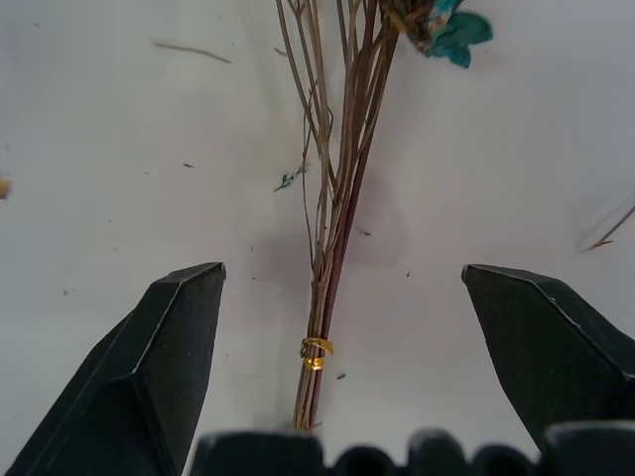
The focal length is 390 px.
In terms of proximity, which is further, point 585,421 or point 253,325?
point 253,325

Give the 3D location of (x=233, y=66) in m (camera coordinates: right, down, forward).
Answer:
(-0.030, -0.065, 0.148)

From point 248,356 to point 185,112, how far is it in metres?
0.093

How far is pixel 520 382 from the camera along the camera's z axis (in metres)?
0.081

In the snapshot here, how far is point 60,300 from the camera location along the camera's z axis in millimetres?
140

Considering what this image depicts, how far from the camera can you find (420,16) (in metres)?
0.118

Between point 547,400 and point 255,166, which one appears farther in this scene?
point 255,166

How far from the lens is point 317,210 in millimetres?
144

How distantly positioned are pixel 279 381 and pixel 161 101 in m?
0.113

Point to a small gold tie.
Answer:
[316,353]

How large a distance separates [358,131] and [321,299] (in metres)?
0.058

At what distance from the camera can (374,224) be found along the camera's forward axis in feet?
0.476

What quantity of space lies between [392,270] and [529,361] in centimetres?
6.8

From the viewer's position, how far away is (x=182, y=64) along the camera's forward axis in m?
0.148

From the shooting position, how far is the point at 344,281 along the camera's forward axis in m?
0.143

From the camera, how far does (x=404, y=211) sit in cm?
14.6

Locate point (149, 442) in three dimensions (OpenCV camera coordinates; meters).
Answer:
(-0.027, 0.034, 0.065)
